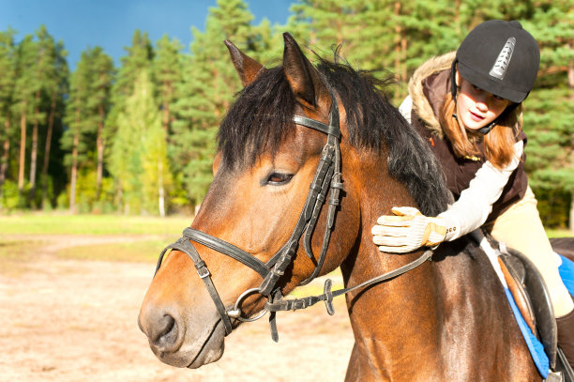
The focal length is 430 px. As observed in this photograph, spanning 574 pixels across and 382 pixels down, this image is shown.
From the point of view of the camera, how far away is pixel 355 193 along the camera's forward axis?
6.18ft

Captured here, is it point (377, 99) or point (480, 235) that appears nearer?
point (377, 99)

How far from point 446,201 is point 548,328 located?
800mm

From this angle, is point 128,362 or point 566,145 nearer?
point 128,362

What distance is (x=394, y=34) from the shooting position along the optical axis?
1036 inches

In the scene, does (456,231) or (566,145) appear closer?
(456,231)

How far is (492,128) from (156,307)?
1.81 metres

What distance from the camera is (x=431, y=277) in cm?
205

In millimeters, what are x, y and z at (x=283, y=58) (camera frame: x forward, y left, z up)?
(1707, 13, 527)

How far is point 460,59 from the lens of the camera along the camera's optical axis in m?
2.14

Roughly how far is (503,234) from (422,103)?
0.90 metres

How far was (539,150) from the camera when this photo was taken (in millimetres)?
20547

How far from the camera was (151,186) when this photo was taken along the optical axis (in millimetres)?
43625

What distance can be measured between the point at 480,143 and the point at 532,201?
20.6 inches

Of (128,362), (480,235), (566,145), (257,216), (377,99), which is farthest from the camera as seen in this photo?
(566,145)

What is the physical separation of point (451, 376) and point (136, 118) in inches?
2001

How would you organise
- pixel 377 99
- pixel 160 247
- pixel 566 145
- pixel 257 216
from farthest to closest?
pixel 566 145, pixel 160 247, pixel 377 99, pixel 257 216

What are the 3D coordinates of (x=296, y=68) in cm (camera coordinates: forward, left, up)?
(173, -4, 49)

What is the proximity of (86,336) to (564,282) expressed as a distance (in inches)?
278

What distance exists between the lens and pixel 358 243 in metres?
1.96

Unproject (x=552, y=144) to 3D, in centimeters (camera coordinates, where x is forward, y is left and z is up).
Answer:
(2133, -1325, 234)

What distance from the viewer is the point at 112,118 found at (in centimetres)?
5603

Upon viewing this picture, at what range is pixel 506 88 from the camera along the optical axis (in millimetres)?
2025
